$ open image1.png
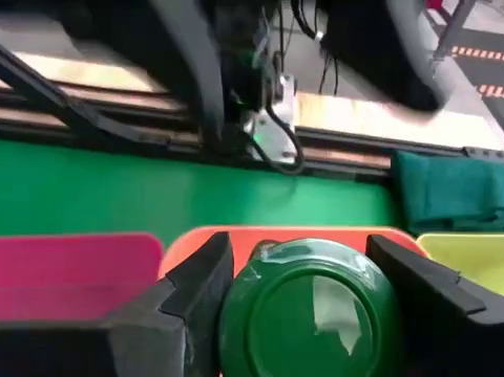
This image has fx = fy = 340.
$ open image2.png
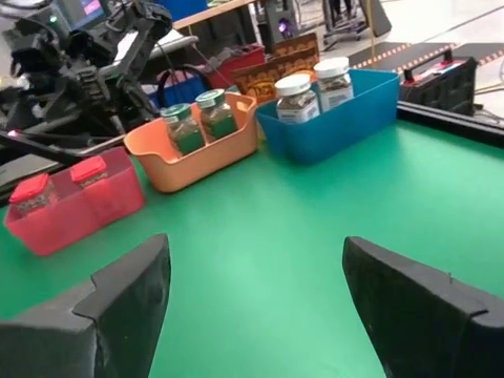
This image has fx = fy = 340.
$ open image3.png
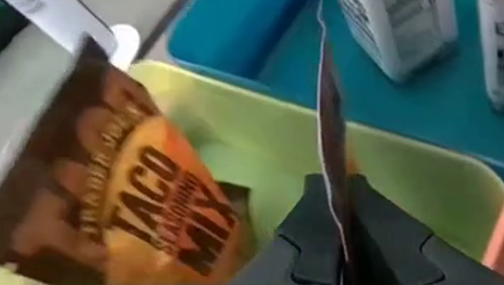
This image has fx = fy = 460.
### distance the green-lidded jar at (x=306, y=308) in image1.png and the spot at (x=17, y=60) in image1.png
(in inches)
~15.2 inches

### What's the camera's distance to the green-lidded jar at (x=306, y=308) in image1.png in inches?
~2.6 inches

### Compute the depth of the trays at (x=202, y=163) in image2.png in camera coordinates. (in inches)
~19.8 inches

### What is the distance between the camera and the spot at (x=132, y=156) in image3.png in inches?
~6.7 inches

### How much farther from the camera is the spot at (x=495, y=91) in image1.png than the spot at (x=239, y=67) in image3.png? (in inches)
79.4 inches

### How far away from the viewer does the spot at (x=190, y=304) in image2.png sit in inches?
~12.4 inches

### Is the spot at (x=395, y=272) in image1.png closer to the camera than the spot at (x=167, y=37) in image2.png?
Yes

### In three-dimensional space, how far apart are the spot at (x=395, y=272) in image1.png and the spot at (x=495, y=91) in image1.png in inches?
~112.3 inches

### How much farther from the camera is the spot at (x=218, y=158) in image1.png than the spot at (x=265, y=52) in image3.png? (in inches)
4.7 inches

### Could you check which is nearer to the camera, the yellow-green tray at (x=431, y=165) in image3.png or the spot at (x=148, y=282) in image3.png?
The yellow-green tray at (x=431, y=165) in image3.png

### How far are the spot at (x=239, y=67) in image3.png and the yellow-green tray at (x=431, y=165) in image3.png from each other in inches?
~5.9 inches

